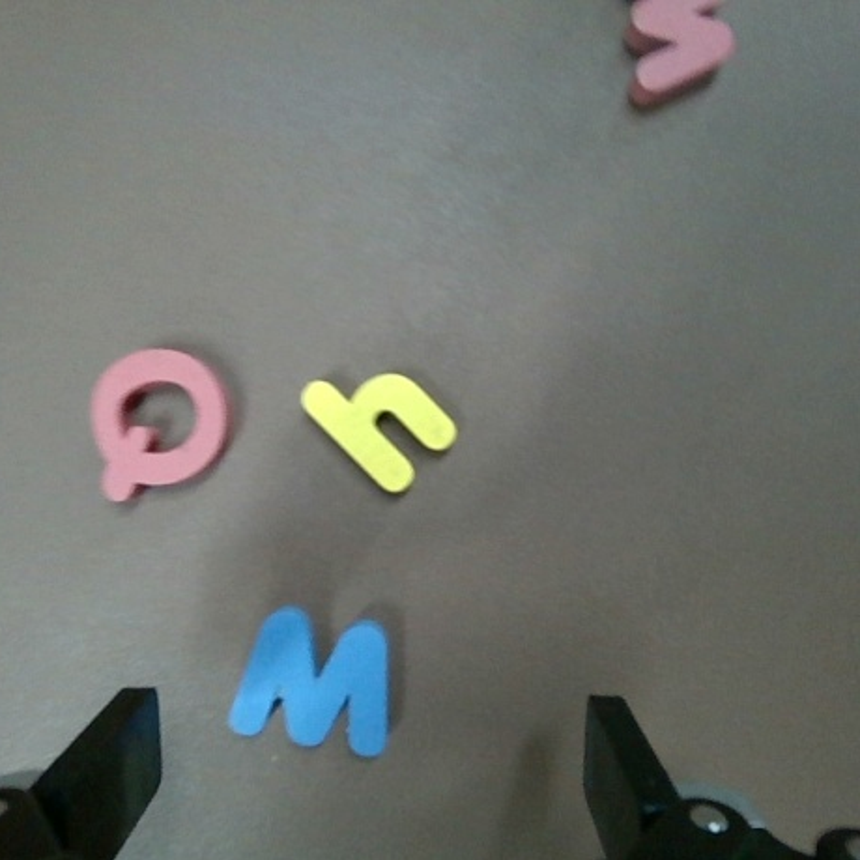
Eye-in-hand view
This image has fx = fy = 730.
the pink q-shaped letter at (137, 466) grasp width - 0.032m
